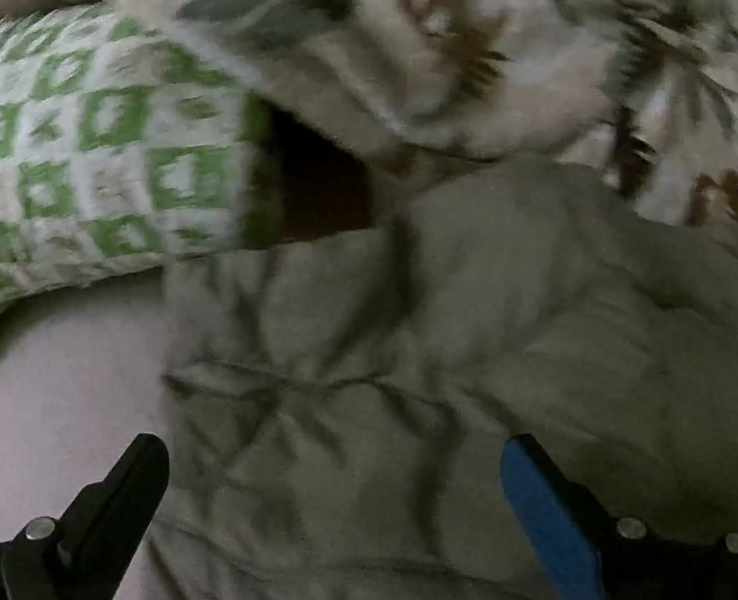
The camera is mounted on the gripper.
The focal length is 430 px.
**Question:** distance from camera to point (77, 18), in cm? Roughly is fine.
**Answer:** 20 centimetres

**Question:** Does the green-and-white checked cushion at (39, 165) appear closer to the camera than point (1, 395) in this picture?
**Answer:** yes

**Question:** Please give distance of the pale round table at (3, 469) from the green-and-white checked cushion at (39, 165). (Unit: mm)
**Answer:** 226 millimetres

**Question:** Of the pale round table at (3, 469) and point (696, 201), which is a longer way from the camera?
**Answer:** point (696, 201)

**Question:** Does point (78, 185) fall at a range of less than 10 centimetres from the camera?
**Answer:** no

